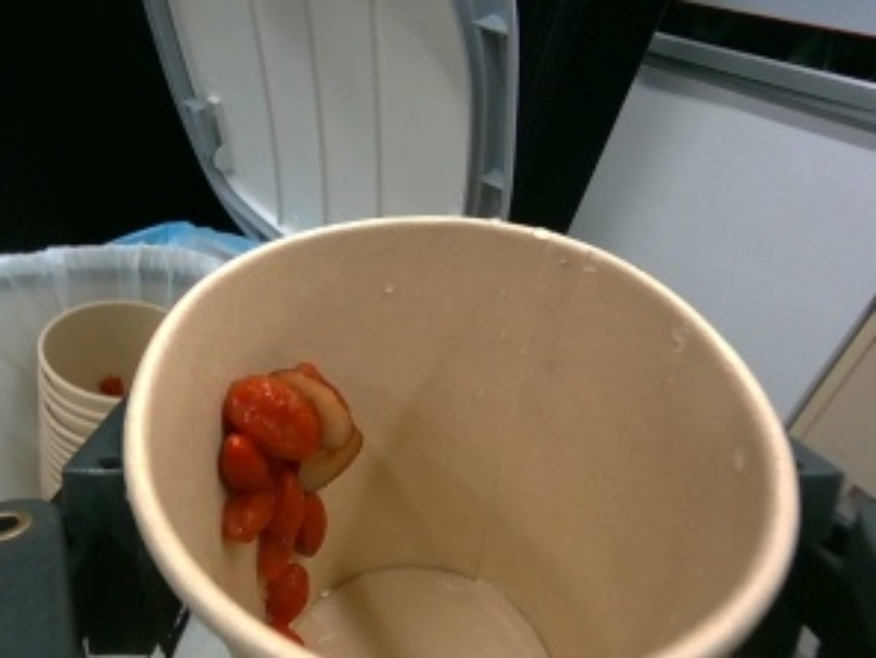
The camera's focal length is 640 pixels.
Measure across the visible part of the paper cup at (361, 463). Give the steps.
True span: about 7.0 cm
Endpoints: (125, 463), (791, 463)
Apparent span = 791 - 125 = 666 px
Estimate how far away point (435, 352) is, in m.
0.12
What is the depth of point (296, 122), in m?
0.26
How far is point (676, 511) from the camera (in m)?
0.09
